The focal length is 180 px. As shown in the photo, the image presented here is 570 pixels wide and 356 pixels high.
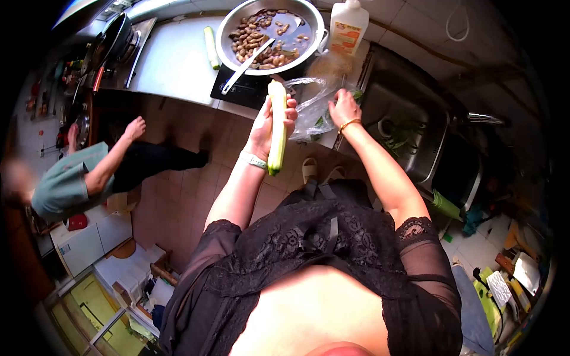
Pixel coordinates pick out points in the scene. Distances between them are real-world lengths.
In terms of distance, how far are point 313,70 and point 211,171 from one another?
133.4 centimetres

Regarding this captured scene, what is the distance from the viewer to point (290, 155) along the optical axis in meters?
1.342

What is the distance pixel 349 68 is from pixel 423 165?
19.39 inches

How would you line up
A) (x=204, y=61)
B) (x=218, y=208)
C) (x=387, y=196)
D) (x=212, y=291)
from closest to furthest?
(x=212, y=291) < (x=387, y=196) < (x=218, y=208) < (x=204, y=61)

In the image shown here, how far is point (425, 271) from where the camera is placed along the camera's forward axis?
0.571ft

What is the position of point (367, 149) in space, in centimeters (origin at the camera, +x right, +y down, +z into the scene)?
(19.1, -8.9, 37.3)

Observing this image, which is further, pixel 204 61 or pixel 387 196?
pixel 204 61

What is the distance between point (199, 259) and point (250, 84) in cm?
53.2

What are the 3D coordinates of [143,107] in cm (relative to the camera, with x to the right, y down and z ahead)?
(-124.7, -72.3, 115.4)

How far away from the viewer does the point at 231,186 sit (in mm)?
386

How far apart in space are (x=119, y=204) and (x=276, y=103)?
7.461ft

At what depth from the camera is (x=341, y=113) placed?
42.4 centimetres

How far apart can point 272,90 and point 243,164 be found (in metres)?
0.180

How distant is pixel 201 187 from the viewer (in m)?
1.645

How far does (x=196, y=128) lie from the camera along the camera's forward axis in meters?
1.342

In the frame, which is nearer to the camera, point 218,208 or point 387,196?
point 387,196

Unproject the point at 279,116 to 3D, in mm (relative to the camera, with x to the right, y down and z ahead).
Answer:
(-8, -152, 362)

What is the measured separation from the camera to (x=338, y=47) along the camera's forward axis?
43.8 cm

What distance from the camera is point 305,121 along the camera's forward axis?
570mm

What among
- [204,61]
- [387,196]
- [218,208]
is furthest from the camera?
[204,61]

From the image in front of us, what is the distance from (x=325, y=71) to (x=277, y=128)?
0.270 m

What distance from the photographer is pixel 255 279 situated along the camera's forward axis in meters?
0.210
